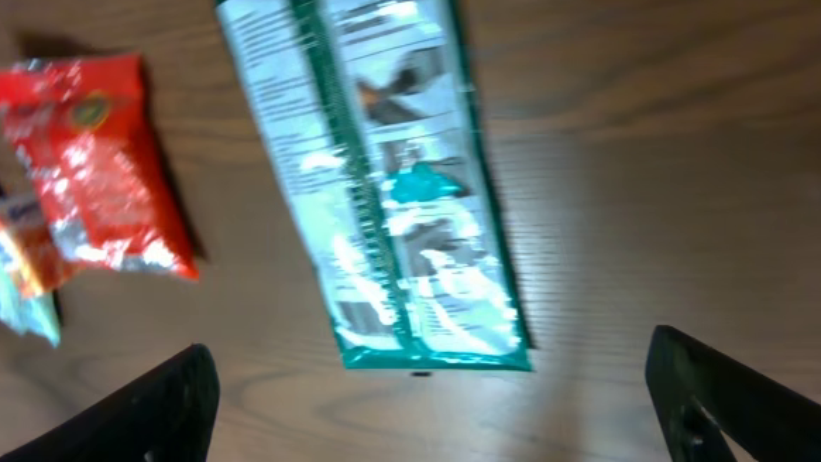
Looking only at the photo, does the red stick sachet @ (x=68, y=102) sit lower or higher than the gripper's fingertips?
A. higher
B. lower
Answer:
A. higher
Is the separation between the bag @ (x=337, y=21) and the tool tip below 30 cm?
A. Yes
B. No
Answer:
A. Yes
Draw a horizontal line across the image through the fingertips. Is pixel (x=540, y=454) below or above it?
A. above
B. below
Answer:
B. below
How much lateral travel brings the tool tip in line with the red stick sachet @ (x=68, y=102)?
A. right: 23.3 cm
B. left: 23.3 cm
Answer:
B. left: 23.3 cm
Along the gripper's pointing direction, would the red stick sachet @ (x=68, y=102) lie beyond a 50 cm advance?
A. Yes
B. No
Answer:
B. No
